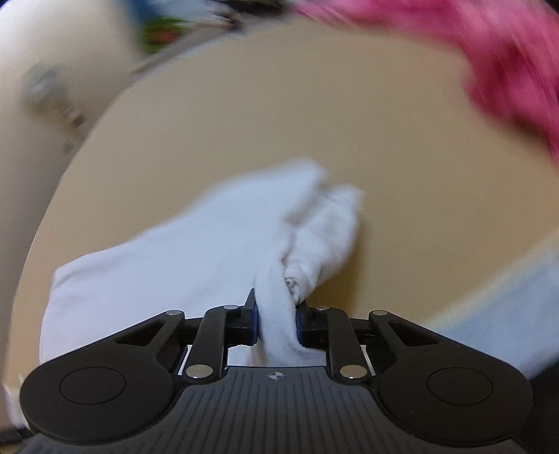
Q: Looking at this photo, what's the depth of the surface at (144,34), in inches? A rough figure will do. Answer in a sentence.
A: The surface at (144,34) lies at roughly 58 inches from the camera.
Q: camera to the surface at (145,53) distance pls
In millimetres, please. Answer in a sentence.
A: Measured from the camera, the surface at (145,53) is 1571 millimetres away.
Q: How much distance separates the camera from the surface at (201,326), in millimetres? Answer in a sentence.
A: The surface at (201,326) sits 83 millimetres from the camera.
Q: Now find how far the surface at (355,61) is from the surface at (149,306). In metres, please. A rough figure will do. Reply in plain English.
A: Straight-line distance, the surface at (149,306) to the surface at (355,61): 0.66 metres.
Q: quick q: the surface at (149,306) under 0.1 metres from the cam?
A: No
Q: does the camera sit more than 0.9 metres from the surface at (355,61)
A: No
